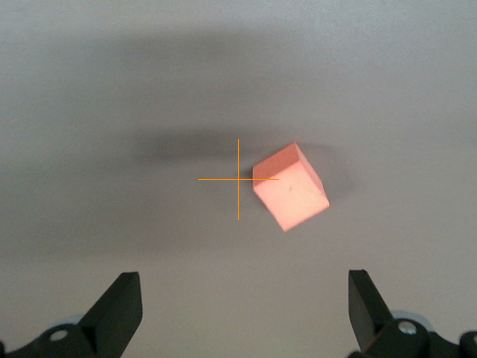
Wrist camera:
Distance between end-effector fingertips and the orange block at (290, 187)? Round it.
0.21 m

